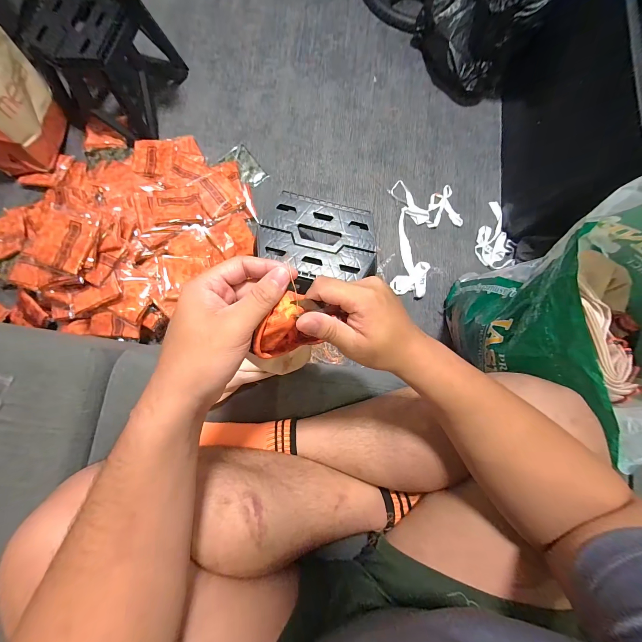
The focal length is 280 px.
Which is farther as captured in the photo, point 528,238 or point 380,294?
point 528,238

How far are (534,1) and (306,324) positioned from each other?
113.7 cm

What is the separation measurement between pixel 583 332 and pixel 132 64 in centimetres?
119.9

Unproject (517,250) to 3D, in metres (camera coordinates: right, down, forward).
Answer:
(0.625, -0.225, 0.897)

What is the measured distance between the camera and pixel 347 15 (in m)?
1.015

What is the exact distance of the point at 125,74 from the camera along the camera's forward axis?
783 millimetres

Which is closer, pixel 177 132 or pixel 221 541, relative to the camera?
pixel 221 541

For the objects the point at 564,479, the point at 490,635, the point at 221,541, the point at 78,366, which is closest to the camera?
the point at 490,635

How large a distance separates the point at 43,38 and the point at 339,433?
3.767ft

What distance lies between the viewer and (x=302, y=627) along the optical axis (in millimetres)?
310

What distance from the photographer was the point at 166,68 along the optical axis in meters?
0.880

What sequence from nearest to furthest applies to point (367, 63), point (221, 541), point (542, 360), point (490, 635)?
1. point (490, 635)
2. point (221, 541)
3. point (542, 360)
4. point (367, 63)

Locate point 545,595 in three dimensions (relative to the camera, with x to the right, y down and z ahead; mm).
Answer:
(216, 264, 271)

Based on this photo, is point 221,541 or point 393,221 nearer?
point 221,541

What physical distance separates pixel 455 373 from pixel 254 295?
0.195 meters

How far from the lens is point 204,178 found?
0.835 meters

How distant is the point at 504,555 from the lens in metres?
0.291

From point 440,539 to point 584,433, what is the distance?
202 millimetres

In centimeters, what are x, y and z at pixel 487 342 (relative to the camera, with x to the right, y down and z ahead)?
(29.1, 3.7, 49.1)

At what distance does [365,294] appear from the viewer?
0.238m

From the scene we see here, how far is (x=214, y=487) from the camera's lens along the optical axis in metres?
0.288

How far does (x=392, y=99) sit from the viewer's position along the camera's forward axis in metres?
0.979

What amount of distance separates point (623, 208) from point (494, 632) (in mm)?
529
